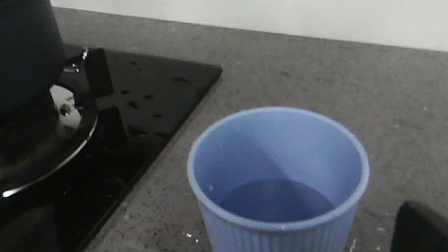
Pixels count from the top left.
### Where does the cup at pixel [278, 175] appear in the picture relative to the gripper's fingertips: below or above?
above

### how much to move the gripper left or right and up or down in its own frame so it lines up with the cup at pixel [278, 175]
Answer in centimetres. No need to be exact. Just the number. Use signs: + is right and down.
3, 5

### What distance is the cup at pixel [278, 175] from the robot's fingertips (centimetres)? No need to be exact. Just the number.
14

